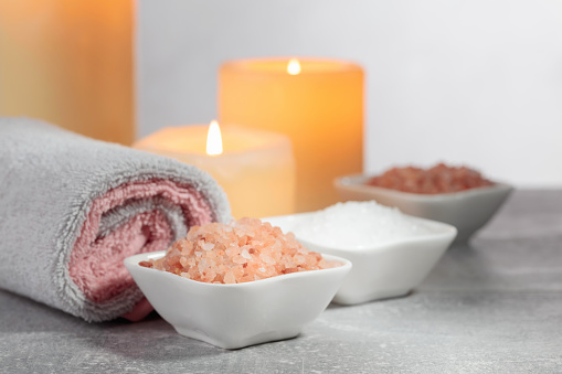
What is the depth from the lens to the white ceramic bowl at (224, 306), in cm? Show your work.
Edge pixels: (124, 263), (352, 267)
Physical span across the line of sight ≈ 9.0 cm
Span in the image = sqrt((352 - 124)^2 + (267 - 263)^2) = 228 px
Focal length ≈ 1540 px
Distance = focal length * physical span / span in the image = 1540 * 9.0 / 228 = 60.8 cm
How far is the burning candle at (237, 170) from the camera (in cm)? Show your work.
Edge pixels: (133, 146), (291, 146)
Physical span across the line of sight ≈ 7.4 cm
Span in the image = 291 - 133 = 158 px
Distance = focal length * physical span / span in the image = 1540 * 7.4 / 158 = 72.1 cm
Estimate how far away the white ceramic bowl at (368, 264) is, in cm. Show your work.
Edge pixels: (263, 220), (455, 229)
Physical span across the line of sight ≈ 8.4 cm
Span in the image = sqrt((455 - 263)^2 + (229 - 220)^2) = 192 px
Distance = focal length * physical span / span in the image = 1540 * 8.4 / 192 = 67.4 cm
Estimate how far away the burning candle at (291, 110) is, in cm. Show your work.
Edge pixels: (297, 58), (297, 211)
Physical span across the line of sight ≈ 7.9 cm
Span in the image = 211 - 58 = 153 px
Distance = focal length * physical span / span in the image = 1540 * 7.9 / 153 = 79.5 cm
